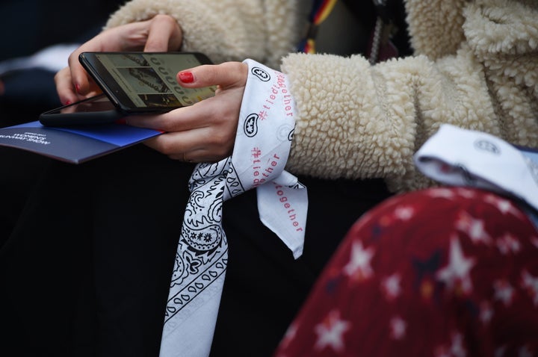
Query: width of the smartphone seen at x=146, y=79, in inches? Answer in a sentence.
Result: Edge to edge, the smartphone seen at x=146, y=79 spans 2.6 inches.
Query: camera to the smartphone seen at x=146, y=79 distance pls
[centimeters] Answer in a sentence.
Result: The smartphone seen at x=146, y=79 has a depth from the camera of 83.9 centimeters.
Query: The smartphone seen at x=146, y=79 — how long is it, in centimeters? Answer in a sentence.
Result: The true length of the smartphone seen at x=146, y=79, not its pixel size, is 15.0 centimeters.
